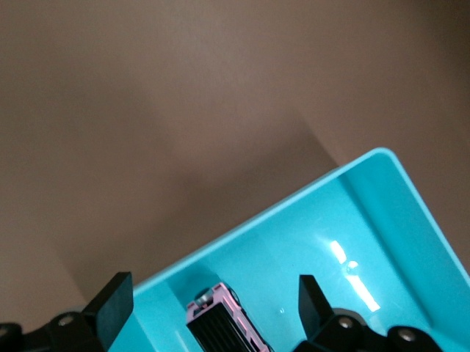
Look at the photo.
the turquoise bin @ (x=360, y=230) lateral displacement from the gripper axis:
6 inches right
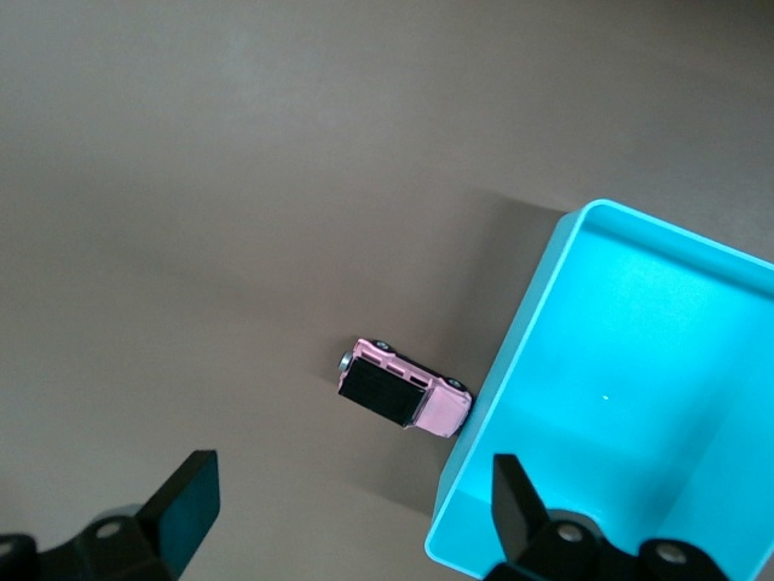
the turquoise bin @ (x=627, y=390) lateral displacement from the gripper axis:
9 inches right
